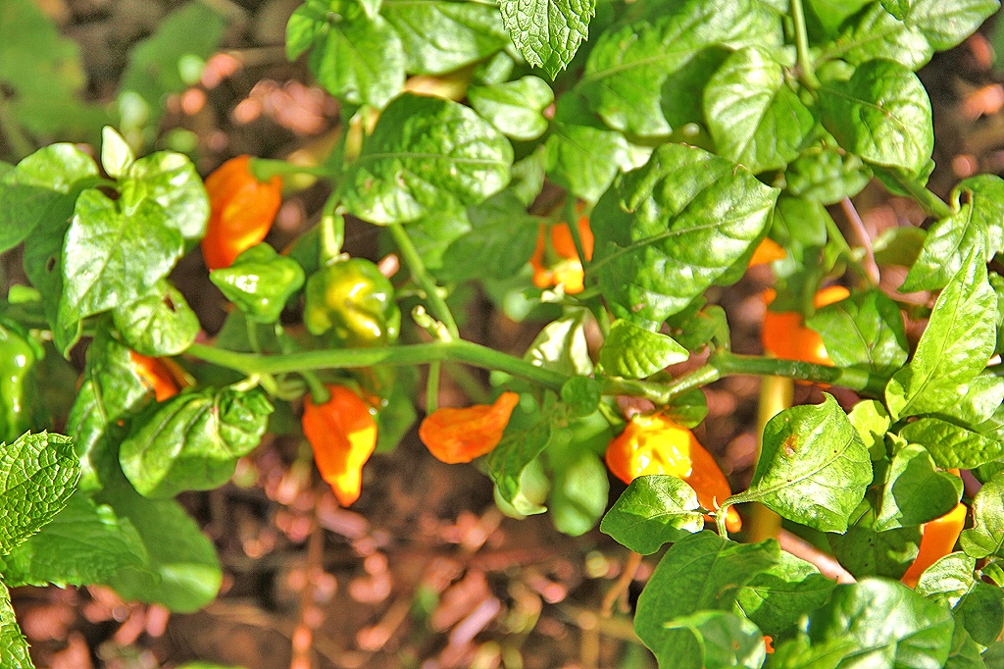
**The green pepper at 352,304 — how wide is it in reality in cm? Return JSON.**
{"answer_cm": 2.8}

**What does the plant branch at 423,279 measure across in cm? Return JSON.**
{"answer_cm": 0.4}

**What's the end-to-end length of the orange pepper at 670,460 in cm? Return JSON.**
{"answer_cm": 4.6}

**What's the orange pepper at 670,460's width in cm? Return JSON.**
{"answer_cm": 2.4}

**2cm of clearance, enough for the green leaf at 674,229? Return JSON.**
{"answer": false}

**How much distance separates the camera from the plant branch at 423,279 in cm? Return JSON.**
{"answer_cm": 35.2}

